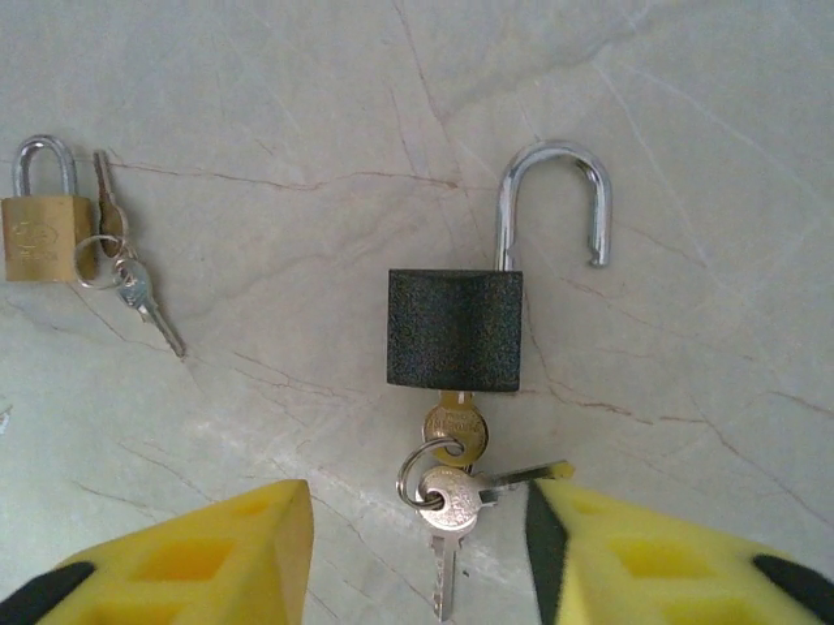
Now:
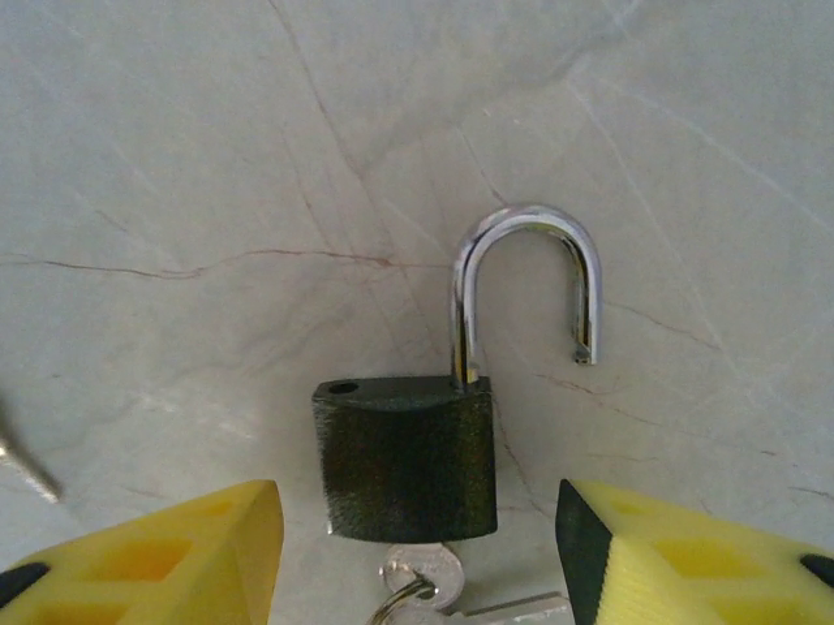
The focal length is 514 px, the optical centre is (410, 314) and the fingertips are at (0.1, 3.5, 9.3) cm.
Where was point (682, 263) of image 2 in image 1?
[676, 197]
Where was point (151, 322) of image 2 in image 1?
[277, 221]
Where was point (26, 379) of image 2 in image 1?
[181, 260]
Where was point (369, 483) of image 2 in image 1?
[423, 337]
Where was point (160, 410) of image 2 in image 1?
[272, 290]
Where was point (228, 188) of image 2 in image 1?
[349, 127]
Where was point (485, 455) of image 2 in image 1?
[514, 322]
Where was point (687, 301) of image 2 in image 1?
[679, 226]
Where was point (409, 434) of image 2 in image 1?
[456, 297]
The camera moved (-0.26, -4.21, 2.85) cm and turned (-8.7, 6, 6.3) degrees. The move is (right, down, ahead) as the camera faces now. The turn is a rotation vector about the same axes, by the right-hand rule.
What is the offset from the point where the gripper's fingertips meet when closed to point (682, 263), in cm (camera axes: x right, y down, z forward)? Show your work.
Match in image 1: (676, 197)
Lens distortion: small
With the camera's turn undone = (676, 197) rotated by (8.7, -6, -6.3) degrees = (604, 93)
Disparity in y = 93 - 263 = -170 px
Pixels from centre = 93 - 314 = -221 px
Depth = (focal length × move down - pixels from centre × move ahead) / disparity = (514 × (-4.21) - (-221) × 2.85) / (-170) = (-2163.94 - (-629.85)) / (-170) = -1534.09 / (-170) = 9.0 cm
Right of the camera = (x - centre x) × depth / focal length = (682 - 410) × 9.0 / 514 = 4.8 cm
Down from the camera = (y - centre y) × depth / focal length = (263 - 314) × 9.0 / 514 = -0.9 cm
Offset = (right, down, depth) - fingertips = (4.8, -0.9, 9.0) - (0.1, 3.5, 9.3) = (4.7, -4.4, -0.3) cm
Between the fingers? no
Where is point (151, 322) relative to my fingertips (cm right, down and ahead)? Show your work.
Match in image 1: (277, 221)
Lens distortion: small
With the camera's turn undone = (277, 221) rotated by (8.7, -6, -6.3) degrees = (196, 152)
Disparity in y = 152 - 322 = -170 px
Pixels from centre = 152 - 314 = -162 px
Depth = (focal length × move down - pixels from centre × move ahead) / disparity = (514 × (-4.21) - (-162) × 2.85) / (-170) = (-2163.94 - (-461.7)) / (-170) = -1702.24 / (-170) = 10.0 cm
Right of the camera = (x - centre x) × depth / focal length = (151 - 410) × 10.0 / 514 = -5.0 cm
Down from the camera = (y - centre y) × depth / focal length = (322 - 314) × 10.0 / 514 = 0.2 cm
Offset = (right, down, depth) - fingertips = (-5.0, 0.2, 10.0) - (0.1, 3.5, 9.3) = (-5.1, -3.3, 0.7) cm
Between the fingers? no
